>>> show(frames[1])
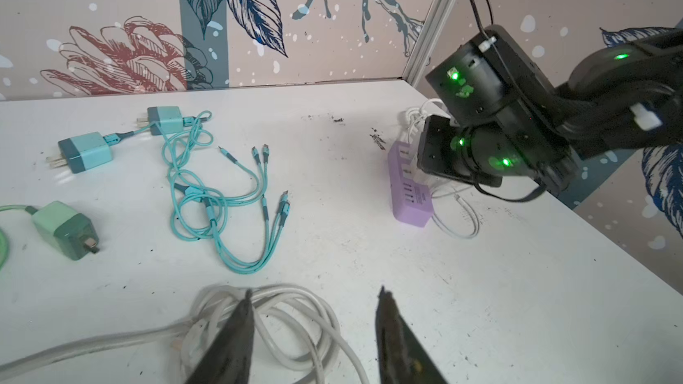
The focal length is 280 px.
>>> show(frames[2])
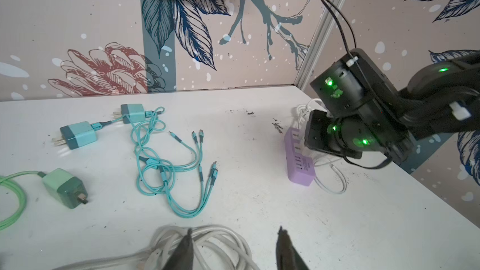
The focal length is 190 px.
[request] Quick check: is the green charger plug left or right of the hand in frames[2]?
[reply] Left.
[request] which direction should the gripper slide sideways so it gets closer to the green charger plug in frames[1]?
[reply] Left.
